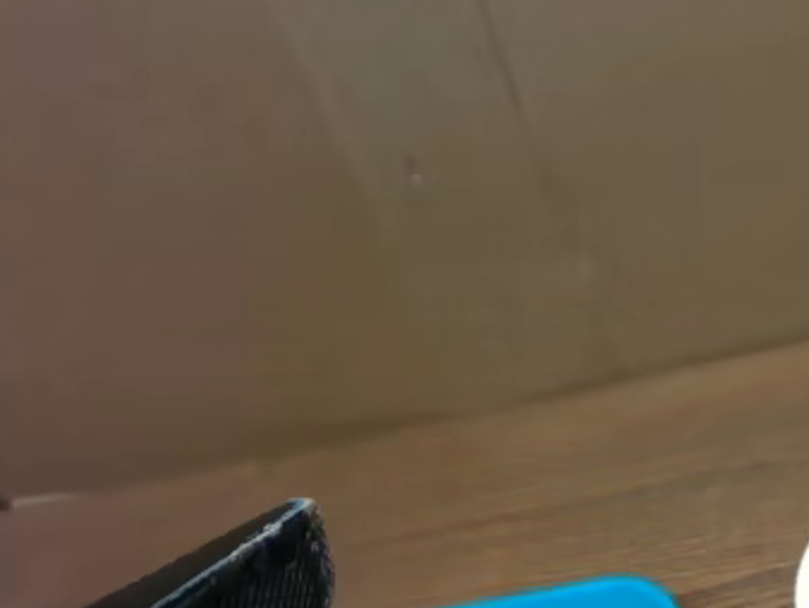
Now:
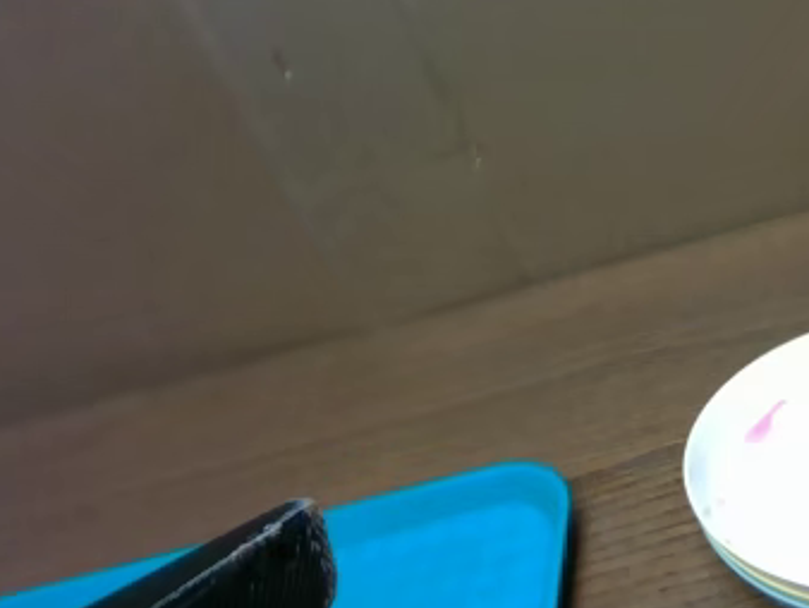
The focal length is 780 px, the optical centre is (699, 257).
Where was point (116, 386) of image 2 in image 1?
[234, 453]
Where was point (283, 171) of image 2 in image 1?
[404, 265]
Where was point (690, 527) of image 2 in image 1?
out of view
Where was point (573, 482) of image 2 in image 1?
[680, 601]
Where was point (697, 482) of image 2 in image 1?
out of view
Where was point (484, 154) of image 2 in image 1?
[591, 256]
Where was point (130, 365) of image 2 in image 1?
[249, 434]
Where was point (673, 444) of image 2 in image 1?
[776, 567]
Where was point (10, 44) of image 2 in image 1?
[179, 146]
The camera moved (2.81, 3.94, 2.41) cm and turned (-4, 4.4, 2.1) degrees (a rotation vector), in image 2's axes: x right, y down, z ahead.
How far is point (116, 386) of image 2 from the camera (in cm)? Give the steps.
In image 1: (234, 453)
Lens distortion: too large to triangulate
Depth by eye ≈ 70.1 cm
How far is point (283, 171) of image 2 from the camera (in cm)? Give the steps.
In image 1: (404, 265)
Lens distortion: small
Corrected for the turn = (404, 265) rotated by (4, -4.4, -2.1) degrees = (332, 222)
Parallax in y = 222 − 171 = 51 px
Pixels from centre = 222 − 257 = -35 px
Depth = (focal length × move down − pixels from centre × move ahead) / parallax = (780 × 3.94 − (-35) × 2.41) / 51 = (3073.2 − (-84.35)) / 51 = 3157.55 / 51 = 61.9 cm
